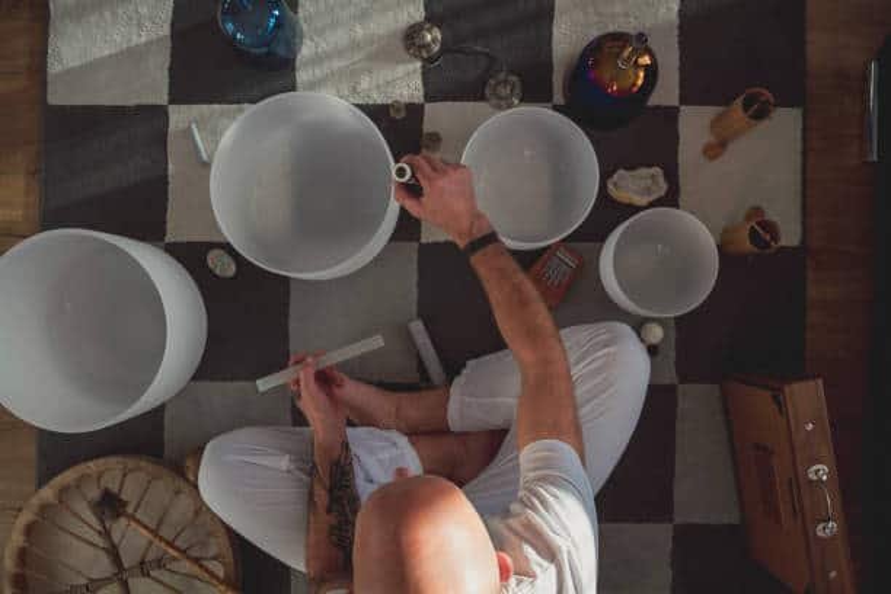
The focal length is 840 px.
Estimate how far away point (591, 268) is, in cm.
157.6
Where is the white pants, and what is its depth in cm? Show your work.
Position in the image: (473, 405)
Endpoints: (207, 501), (648, 379)
Apparent span = √((648 - 207)² + (501 - 379)²) = 458 px
Real span ≈ 76.0 cm
Distance from the camera = focal length × real span / apparent span = 840 × 76.0 / 458 = 139.4 cm
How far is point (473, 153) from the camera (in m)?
1.534
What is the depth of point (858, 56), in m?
1.593
